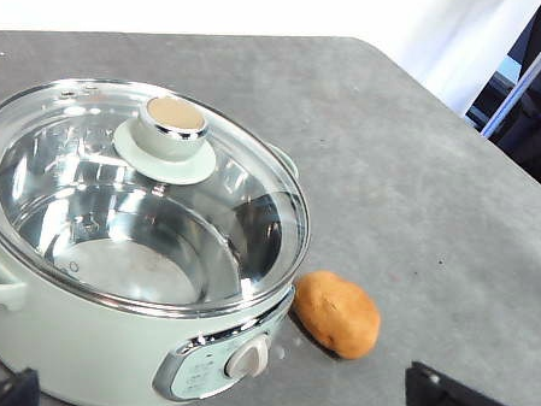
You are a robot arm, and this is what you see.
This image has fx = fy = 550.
If the camera pans left, will the pot at (133,227) drift toward the middle of the frame?
Answer:
yes
If you scatter-plot the objects' pixel coordinates on matplotlib's default y-up axes without inverting them, which of the lid or the orange-brown rounded potato is plotted lower?
Answer:
the lid
Which would be the incorrect pick if the instruction was 'take the one on the left in this view', the orange-brown rounded potato or the lid?
Answer:
the orange-brown rounded potato
A point one quarter of the way from the knob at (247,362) toward the lid lies on which side of the knob, right or left?
Answer:
left
Which way should the pot at (133,227) be pushed to move it toward the middle of the photo, left or right?
Answer:
right
Does nudging the orange-brown rounded potato on its right side, as the camera sees it, move it closer or farther, relative to the knob?
Answer:
closer
